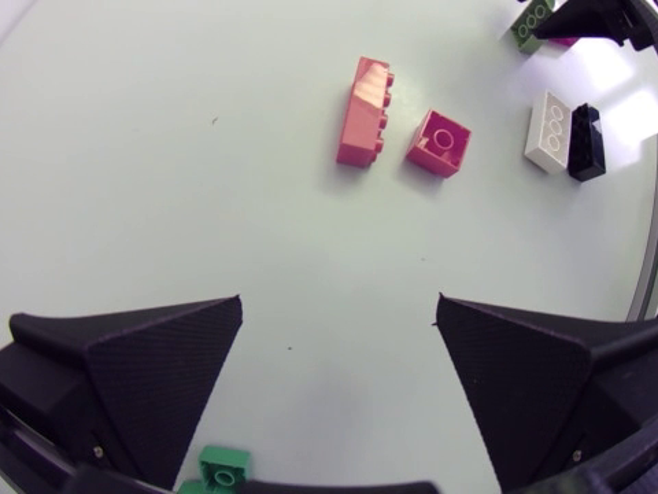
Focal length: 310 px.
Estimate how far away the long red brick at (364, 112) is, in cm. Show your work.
Physical span ≈ 2.4 cm
Edge pixels: (346, 109), (387, 117)
Span in pixels = √((387 − 346)² + (117 − 109)²) = 42 px
Distance = focal length × physical span / span in pixels = 310 × 2.4 / 42 = 17.7 cm
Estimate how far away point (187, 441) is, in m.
0.064
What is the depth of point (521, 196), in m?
0.203
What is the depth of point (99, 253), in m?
0.172
